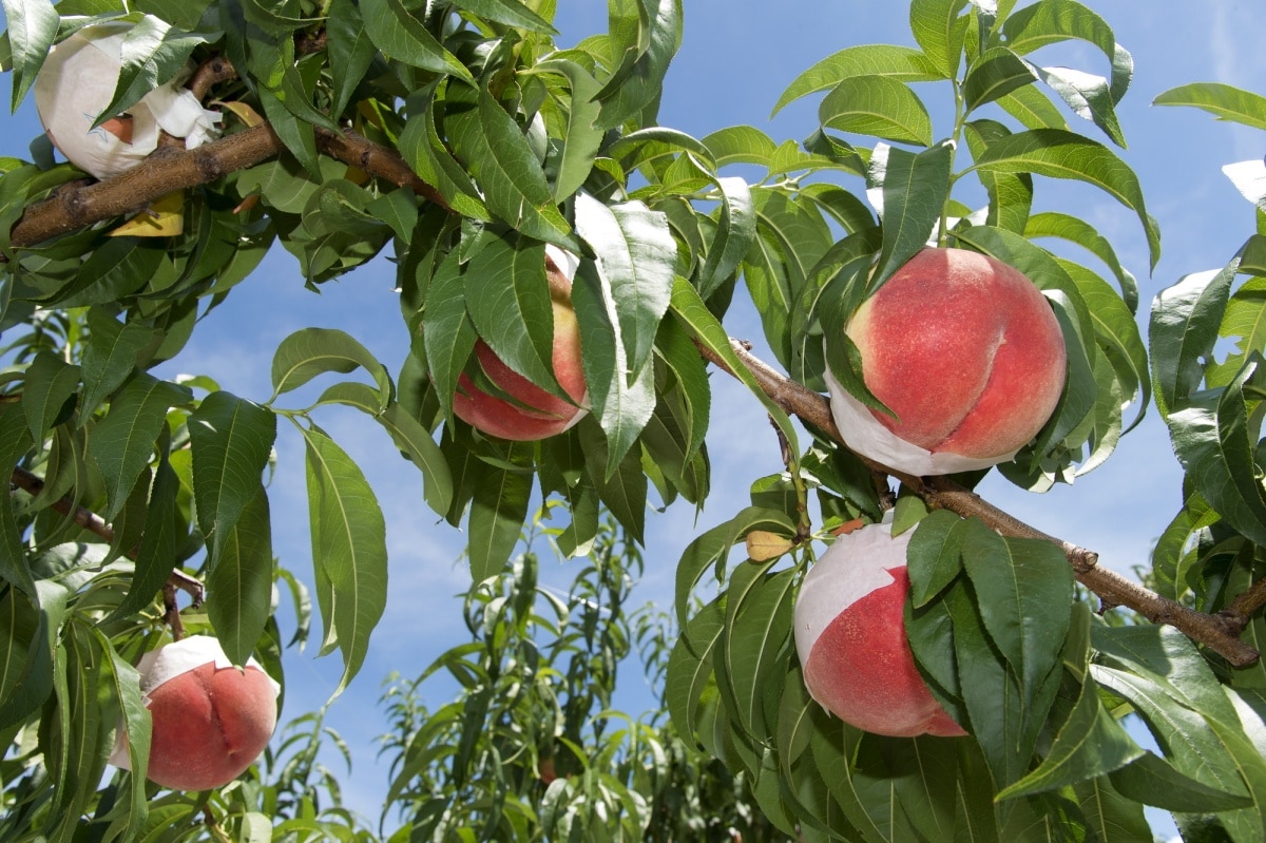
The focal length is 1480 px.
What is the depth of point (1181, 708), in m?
0.527
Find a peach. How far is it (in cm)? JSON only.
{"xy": [951, 365], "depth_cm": 56.0}
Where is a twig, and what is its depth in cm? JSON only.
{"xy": [108, 534], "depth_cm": 83.1}
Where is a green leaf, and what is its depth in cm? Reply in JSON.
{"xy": [346, 551], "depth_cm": 67.6}
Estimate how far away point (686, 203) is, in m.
0.659
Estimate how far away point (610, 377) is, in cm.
51.5
